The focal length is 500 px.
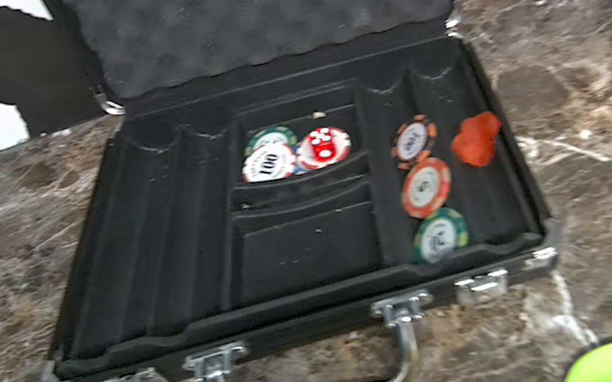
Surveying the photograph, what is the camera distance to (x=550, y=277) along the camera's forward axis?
0.284 metres

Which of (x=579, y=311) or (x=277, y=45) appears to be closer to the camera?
(x=579, y=311)

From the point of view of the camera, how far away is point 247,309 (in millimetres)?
292

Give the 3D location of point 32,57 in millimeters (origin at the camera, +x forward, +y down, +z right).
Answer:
(508, -114, -233)

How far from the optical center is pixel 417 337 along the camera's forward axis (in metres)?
0.293

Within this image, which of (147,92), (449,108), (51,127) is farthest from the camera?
(51,127)

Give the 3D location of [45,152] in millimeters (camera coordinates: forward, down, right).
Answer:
(511, -34, -221)

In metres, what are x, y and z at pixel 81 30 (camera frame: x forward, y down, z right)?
(0.420, -0.115, -0.161)

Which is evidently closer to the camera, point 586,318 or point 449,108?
point 586,318

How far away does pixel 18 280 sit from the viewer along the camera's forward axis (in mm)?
425

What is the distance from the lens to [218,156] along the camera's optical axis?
41.9 cm

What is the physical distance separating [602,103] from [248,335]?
293 millimetres

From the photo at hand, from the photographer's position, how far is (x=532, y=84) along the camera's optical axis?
380 mm

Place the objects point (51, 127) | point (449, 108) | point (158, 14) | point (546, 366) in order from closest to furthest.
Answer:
1. point (546, 366)
2. point (449, 108)
3. point (158, 14)
4. point (51, 127)

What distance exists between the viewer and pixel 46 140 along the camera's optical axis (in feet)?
1.712

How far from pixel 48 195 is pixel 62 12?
14.5 centimetres

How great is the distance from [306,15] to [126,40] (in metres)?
0.138

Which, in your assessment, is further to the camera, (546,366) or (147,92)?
(147,92)

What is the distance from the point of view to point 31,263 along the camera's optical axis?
430mm

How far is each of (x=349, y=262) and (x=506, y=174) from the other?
0.115 metres

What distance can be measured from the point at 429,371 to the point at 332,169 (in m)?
0.147

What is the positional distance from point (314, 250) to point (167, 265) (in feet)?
0.313

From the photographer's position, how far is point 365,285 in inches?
11.04
